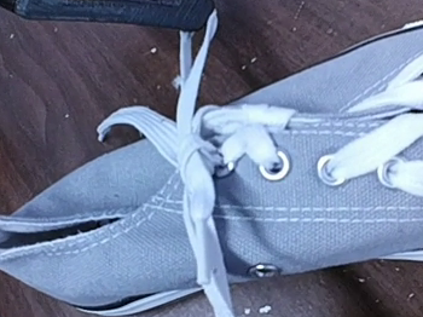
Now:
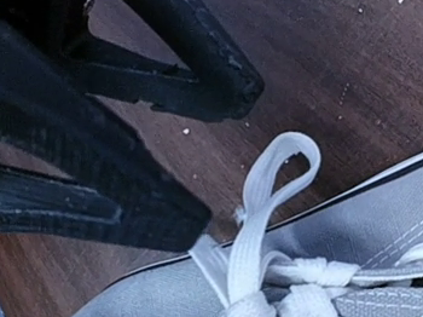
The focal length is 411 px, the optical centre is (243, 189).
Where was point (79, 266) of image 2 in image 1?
[44, 181]
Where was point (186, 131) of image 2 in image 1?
[154, 50]
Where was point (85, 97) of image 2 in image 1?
moved
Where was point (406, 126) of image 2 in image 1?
[356, 33]
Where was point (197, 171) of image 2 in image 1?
[161, 82]
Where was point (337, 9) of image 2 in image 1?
out of view
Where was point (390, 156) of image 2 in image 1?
hidden
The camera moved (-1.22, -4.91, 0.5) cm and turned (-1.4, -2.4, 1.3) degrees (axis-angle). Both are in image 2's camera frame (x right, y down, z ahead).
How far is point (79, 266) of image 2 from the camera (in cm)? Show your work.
Same point in image 1: (44, 181)
Lens distortion: too large to triangulate
Estimated depth ≈ 20.8 cm
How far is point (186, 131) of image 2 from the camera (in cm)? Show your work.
Same point in image 1: (154, 50)
Lens distortion: too large to triangulate
Estimated depth ≈ 20.1 cm
